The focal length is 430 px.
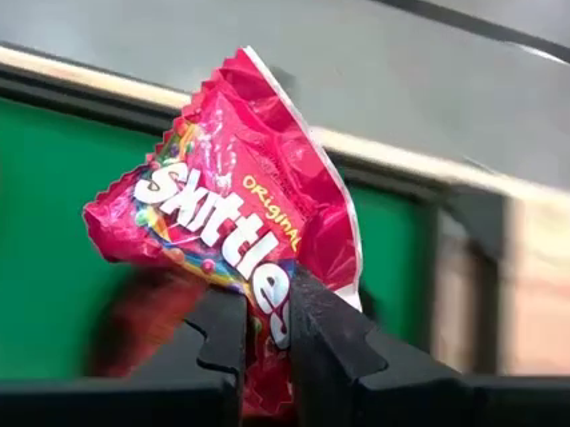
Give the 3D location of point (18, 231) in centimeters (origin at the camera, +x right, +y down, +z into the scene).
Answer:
(-18.8, 1.3, 28.6)

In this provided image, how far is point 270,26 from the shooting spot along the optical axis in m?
1.39

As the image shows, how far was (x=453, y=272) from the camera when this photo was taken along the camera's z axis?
0.37 metres

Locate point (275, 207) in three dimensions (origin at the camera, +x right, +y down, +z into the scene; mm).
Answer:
(-2, -1, 98)

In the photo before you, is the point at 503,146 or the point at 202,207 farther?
the point at 503,146

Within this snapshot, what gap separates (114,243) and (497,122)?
5.338 ft

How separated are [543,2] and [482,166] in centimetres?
78.2

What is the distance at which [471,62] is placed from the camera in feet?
5.13

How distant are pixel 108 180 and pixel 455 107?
1.40 meters

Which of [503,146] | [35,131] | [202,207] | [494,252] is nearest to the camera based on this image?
[202,207]

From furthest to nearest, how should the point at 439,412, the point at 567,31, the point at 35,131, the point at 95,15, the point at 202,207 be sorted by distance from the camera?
the point at 567,31 > the point at 95,15 > the point at 35,131 > the point at 202,207 > the point at 439,412

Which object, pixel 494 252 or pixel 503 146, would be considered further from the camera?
pixel 503 146

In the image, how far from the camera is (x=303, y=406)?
0.278ft

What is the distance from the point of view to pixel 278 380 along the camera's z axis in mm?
95

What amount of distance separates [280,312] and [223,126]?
1.78 inches

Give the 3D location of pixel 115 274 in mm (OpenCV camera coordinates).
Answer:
(-121, 43, 297)

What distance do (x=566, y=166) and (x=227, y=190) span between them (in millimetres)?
1719

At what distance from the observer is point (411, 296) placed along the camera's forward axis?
1.146 ft

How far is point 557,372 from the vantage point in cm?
36.4

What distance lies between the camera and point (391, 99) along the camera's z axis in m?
1.43

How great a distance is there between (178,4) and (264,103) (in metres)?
1.41

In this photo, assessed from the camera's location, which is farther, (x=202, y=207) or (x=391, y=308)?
(x=391, y=308)

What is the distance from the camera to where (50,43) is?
117.8cm
